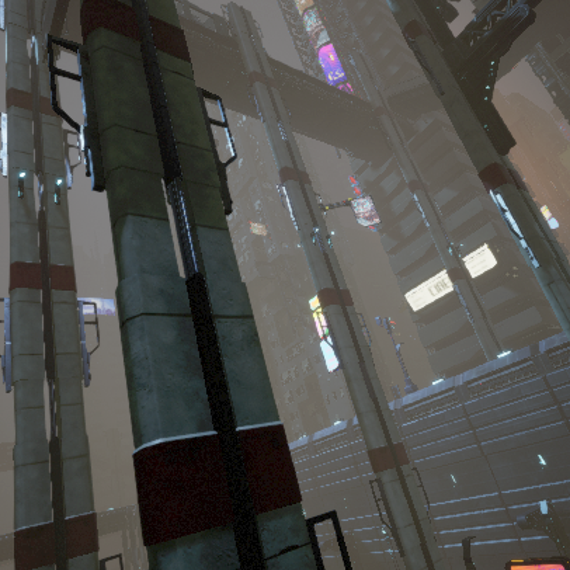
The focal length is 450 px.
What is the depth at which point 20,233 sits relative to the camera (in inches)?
662

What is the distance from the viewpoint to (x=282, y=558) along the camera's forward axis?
5.66 meters

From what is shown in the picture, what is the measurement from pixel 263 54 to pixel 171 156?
31616 mm

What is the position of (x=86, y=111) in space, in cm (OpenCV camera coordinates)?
(-349, -302, 789)

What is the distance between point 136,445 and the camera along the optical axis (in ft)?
18.8

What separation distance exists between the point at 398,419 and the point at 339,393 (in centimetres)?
2467

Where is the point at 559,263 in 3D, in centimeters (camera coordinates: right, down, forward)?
(1054, -80, 1768)

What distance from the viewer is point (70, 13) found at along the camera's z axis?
30216 millimetres

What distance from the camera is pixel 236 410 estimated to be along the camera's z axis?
6.33 meters

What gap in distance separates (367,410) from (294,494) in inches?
694

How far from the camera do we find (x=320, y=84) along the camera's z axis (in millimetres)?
42206

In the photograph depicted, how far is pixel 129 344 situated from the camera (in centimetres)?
613

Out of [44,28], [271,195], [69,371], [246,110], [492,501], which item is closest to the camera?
[69,371]

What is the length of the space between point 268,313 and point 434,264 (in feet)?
110

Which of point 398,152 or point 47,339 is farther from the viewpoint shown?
point 398,152

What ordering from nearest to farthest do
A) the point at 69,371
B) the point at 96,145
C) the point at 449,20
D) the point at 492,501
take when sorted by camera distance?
the point at 96,145 < the point at 69,371 < the point at 449,20 < the point at 492,501

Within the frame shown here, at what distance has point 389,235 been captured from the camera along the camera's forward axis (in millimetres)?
53120

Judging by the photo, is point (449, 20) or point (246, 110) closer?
point (449, 20)

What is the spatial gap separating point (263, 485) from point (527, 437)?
1122 inches

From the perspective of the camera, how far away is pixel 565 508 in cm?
2674

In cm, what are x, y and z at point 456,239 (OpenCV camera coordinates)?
(1790, -469, 4781)

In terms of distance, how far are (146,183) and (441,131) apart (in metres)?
47.6

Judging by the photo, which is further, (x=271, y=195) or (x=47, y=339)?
(x=271, y=195)
